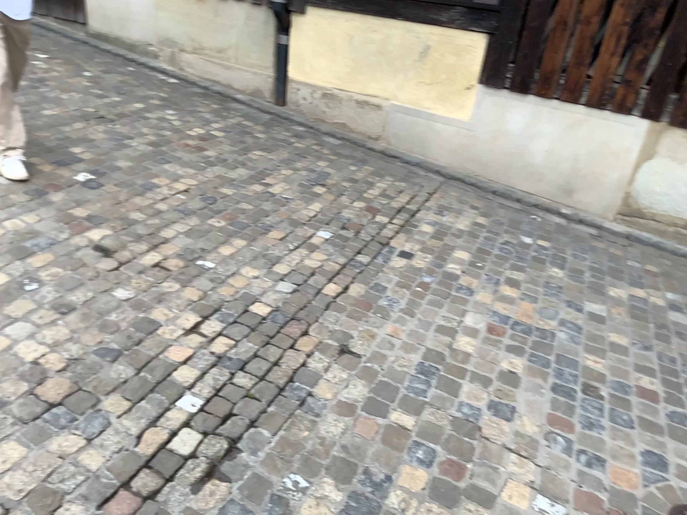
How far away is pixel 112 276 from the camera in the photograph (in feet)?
7.81

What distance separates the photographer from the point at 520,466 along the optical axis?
1.84 metres

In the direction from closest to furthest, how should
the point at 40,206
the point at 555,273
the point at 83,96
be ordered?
1. the point at 40,206
2. the point at 555,273
3. the point at 83,96

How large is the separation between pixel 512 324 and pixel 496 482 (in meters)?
0.99

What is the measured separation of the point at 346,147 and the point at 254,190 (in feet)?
4.31

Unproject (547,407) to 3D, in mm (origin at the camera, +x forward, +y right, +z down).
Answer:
(2129, 783, 561)

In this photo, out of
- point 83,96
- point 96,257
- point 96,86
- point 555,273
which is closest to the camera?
point 96,257

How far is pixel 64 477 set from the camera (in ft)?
5.01

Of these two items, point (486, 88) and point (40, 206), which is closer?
point (40, 206)

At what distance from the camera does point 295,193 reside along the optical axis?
11.6 feet

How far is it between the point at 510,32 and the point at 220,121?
2.26 meters

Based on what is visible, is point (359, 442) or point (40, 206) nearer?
point (359, 442)

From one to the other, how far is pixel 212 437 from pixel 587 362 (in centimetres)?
161

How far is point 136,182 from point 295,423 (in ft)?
6.36

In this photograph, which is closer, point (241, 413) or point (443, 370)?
point (241, 413)

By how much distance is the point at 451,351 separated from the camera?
2359mm

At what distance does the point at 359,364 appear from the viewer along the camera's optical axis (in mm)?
2191

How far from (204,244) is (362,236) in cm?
89

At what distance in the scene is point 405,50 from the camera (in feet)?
14.0

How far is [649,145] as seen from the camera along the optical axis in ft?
12.1

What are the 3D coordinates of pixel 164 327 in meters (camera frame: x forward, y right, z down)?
(2.15, -0.66, 0.26)

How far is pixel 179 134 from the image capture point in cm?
407

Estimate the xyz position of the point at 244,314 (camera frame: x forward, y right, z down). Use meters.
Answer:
(2.34, -0.38, 0.23)
